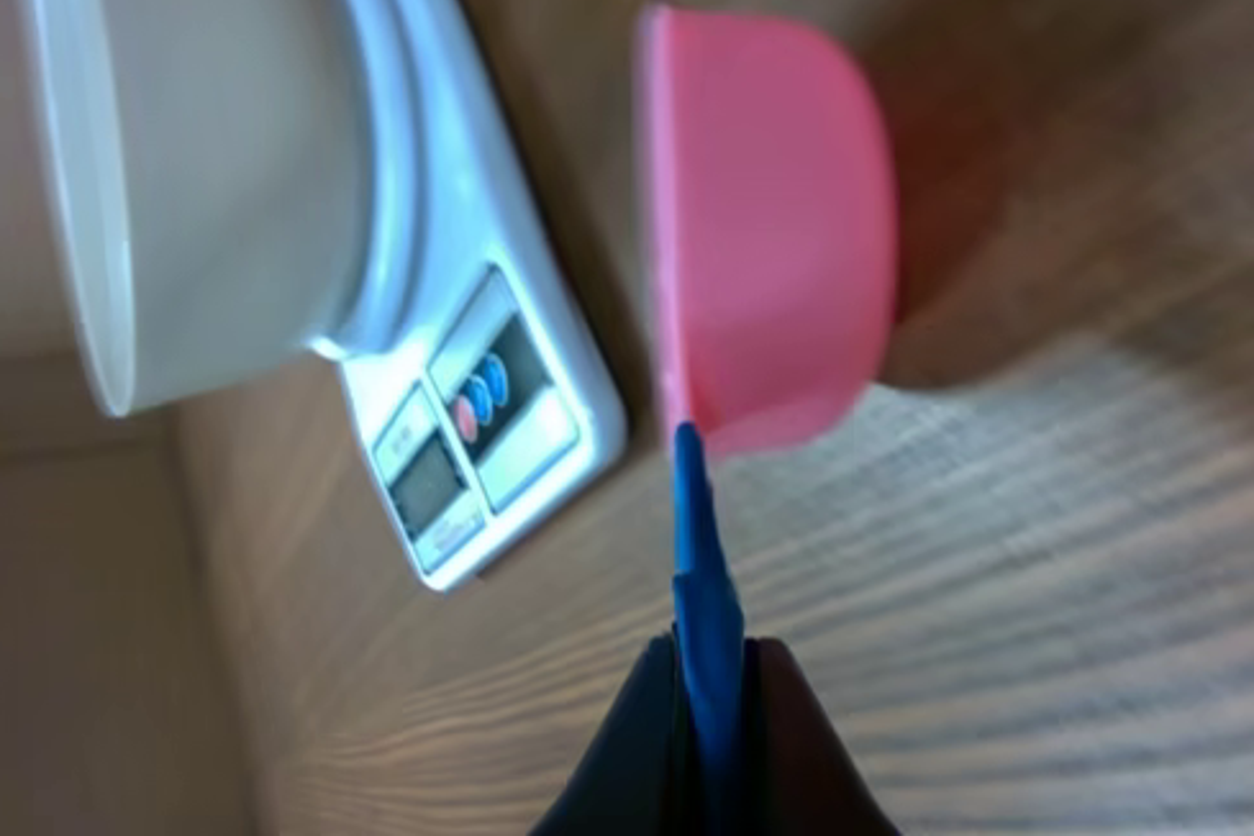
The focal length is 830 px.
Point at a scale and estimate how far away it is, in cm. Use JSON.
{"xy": [478, 383], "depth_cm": 24.7}
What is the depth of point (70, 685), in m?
0.77
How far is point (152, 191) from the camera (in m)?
0.19
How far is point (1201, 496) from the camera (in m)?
0.12
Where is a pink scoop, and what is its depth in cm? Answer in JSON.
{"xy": [768, 157], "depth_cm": 12.9}
